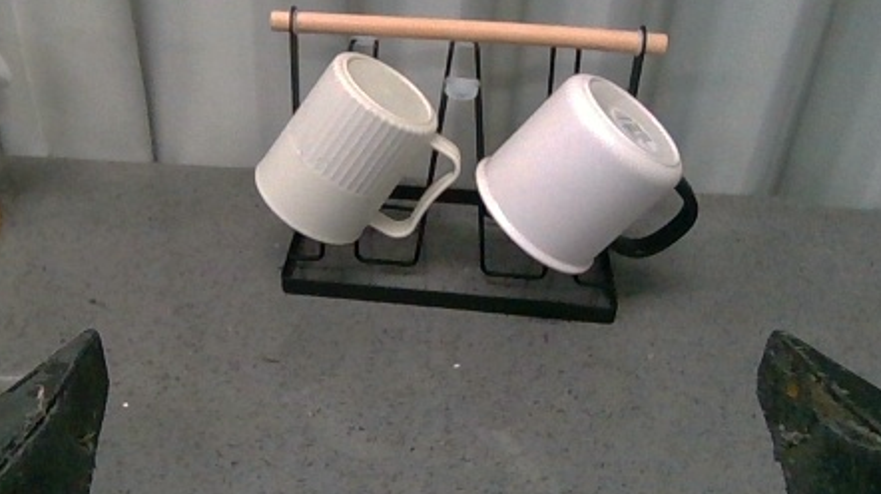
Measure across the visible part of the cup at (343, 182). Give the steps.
Actual size ≈ 11.7 cm
Endpoints: (302, 234), (418, 89)
Apparent size = √((418 - 302)² + (234 - 89)²) = 186 px
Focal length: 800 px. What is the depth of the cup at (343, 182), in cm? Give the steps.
Distance = focal length × actual size / apparent size = 800 × 11.7 / 186 = 50.3 cm
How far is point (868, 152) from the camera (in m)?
0.638
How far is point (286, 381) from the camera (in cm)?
47.6
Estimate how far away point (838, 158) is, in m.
0.662
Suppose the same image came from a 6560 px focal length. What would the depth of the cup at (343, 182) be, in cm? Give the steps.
Distance = focal length × actual size / apparent size = 6560 × 11.7 / 186 = 412.6 cm
